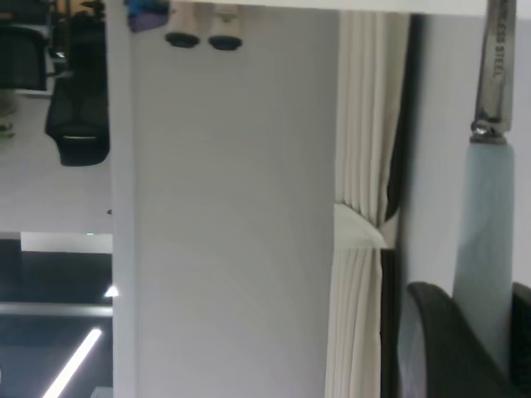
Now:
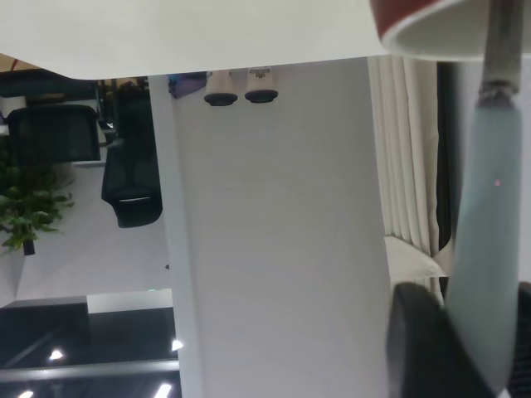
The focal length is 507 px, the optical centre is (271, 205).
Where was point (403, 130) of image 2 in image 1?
[366, 98]
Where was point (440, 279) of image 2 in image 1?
[381, 250]
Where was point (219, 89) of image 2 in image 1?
[182, 28]
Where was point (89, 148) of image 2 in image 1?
[35, 77]
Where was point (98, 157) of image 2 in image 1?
[44, 88]
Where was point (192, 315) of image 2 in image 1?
[130, 262]
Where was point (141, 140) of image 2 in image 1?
[92, 75]
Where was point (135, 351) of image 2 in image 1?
[68, 294]
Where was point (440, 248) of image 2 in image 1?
[385, 220]
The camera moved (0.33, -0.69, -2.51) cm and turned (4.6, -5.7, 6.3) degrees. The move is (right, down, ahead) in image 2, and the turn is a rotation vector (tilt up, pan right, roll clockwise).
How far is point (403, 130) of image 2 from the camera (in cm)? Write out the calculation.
Same point in image 1: (366, 98)
Lens distortion: small
Without the rotation = (366, 98) rotated by (-4.6, 5.7, -6.3) degrees = (407, 125)
Disparity in y = 125 - 130 = -5 px, too small to triangulate
Estimated depth: about 108.7 cm
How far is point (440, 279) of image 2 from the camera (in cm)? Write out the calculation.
Same point in image 1: (381, 250)
Lens distortion: small
Without the rotation = (381, 250) rotated by (-4.6, 5.7, -6.3) degrees = (443, 277)
Disparity in x = 443 - 440 = 3 px, too small to triangulate
Estimated depth: about 111.7 cm
